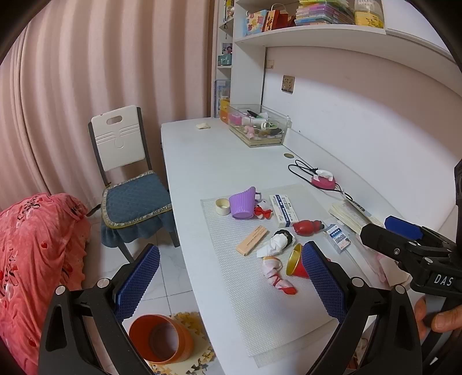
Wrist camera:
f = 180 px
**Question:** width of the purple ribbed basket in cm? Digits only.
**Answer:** 6.2

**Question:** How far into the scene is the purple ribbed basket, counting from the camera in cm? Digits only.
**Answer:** 42.4

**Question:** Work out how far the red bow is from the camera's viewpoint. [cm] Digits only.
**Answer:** 44.6

